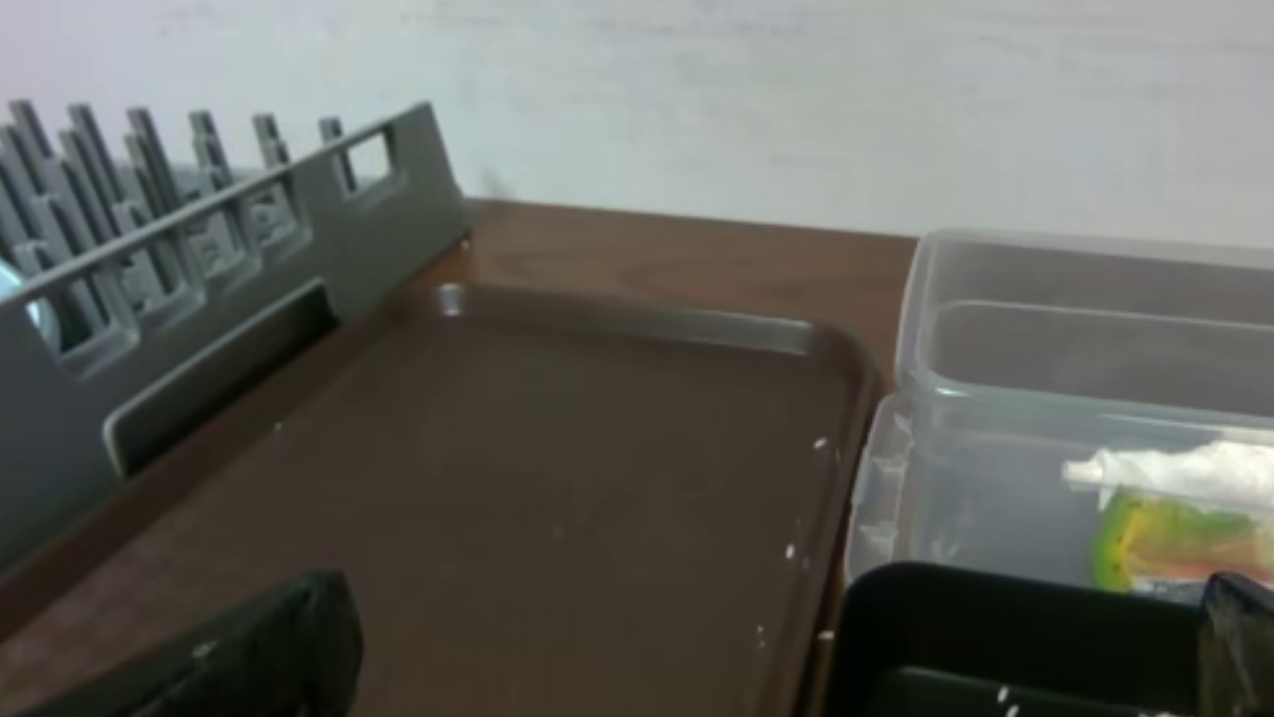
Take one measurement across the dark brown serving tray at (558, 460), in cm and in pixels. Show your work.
True size ≈ 30.5 cm
Edge pixels: (100, 513), (822, 590)
Size in the image = sqrt((822 - 100)^2 + (590 - 513)^2) = 726 px
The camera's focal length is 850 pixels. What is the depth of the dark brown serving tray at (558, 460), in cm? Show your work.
Distance = focal length * true size / size in the image = 850 * 30.5 / 726 = 35.7 cm
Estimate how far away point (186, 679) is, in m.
0.071
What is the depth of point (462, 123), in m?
0.666
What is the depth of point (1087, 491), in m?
0.347
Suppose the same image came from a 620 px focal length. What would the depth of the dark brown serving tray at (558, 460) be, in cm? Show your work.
Distance = focal length * true size / size in the image = 620 * 30.5 / 726 = 26.0 cm
